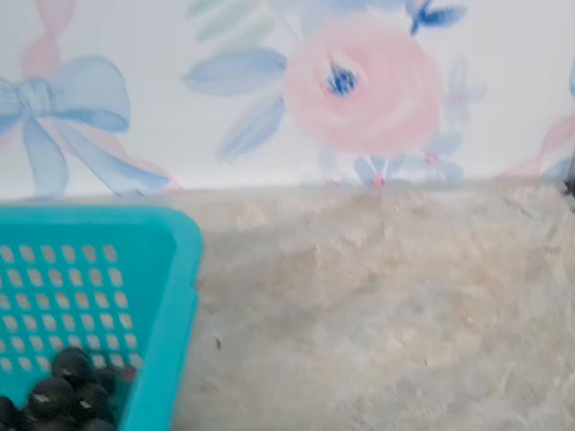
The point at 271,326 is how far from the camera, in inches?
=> about 15.6 in
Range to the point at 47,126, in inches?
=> about 18.5 in
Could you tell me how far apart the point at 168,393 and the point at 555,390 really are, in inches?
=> about 10.1 in
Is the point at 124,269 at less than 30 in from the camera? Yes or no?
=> yes
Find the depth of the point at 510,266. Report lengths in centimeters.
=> about 43.4 cm
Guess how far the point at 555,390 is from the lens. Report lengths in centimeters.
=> about 32.8 cm
